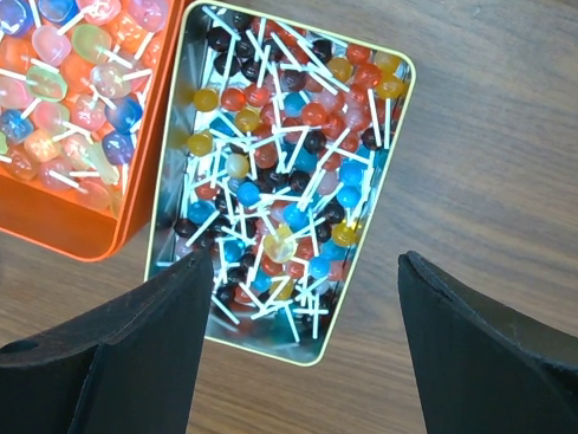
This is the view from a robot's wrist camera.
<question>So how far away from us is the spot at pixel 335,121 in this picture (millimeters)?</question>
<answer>262mm</answer>
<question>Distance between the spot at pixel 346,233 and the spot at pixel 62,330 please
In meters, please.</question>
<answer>0.213m</answer>
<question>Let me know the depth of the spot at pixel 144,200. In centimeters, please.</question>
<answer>27.1cm</answer>
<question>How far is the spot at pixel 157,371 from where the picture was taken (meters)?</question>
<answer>0.100m</answer>
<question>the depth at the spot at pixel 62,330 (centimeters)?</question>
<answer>8.7cm</answer>
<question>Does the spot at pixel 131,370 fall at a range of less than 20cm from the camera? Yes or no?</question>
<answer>Yes</answer>
